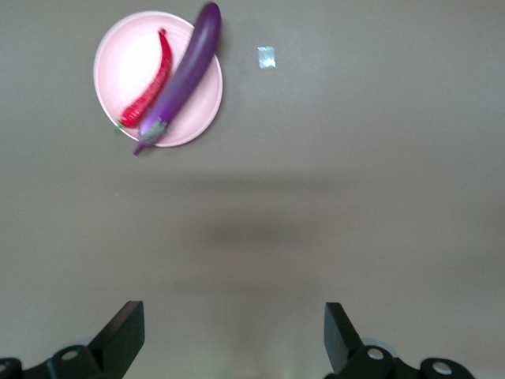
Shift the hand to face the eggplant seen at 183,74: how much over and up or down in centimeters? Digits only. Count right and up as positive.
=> [-9.3, 20.7]
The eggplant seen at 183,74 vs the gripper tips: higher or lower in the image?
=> higher
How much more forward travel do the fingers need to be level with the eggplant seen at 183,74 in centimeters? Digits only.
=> 29.3
